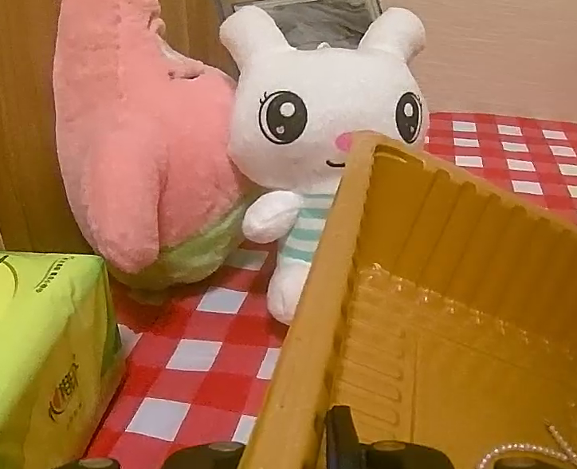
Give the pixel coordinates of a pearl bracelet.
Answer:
(525, 454)

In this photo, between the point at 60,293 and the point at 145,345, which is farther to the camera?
the point at 145,345

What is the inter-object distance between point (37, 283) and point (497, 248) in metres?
0.24

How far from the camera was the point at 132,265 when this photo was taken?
0.31 m

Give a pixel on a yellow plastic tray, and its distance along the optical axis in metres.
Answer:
(493, 327), 0.318 metres

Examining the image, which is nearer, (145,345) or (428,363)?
(428,363)

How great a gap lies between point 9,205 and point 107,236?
3.82 inches

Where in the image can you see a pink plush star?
[135, 120]

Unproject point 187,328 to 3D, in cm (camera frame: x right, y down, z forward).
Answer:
(-6.5, 5.9, 37.3)

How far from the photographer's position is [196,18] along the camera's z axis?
58.7 centimetres

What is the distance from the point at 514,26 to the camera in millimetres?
676

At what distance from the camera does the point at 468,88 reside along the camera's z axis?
729 mm

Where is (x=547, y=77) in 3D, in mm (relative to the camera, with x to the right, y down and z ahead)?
(328, -205, 693)

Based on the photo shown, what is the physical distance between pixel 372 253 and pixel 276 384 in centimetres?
20.0

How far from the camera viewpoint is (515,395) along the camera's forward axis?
271 mm

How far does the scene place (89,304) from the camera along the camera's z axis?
279 millimetres

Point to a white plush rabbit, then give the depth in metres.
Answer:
(325, 120), 0.327 metres

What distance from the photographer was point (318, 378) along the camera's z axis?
135mm

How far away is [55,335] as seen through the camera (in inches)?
9.66

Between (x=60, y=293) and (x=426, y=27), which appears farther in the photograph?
(x=426, y=27)

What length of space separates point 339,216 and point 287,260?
13.8 centimetres
